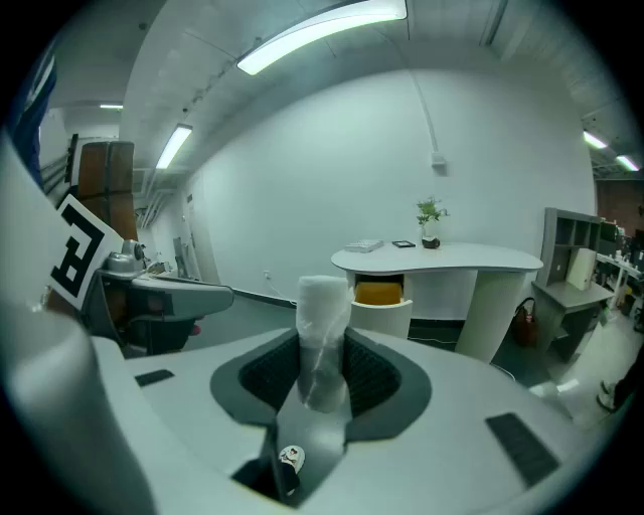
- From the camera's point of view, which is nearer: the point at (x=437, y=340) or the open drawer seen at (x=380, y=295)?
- The open drawer seen at (x=380, y=295)
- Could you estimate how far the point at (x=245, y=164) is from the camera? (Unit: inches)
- About 58.0 inches
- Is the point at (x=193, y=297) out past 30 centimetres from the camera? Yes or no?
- No
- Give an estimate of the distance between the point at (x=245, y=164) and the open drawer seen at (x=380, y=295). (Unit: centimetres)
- About 187.6 centimetres
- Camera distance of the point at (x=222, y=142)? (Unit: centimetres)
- About 152.8 centimetres
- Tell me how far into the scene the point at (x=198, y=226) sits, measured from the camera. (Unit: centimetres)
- About 221.4 centimetres
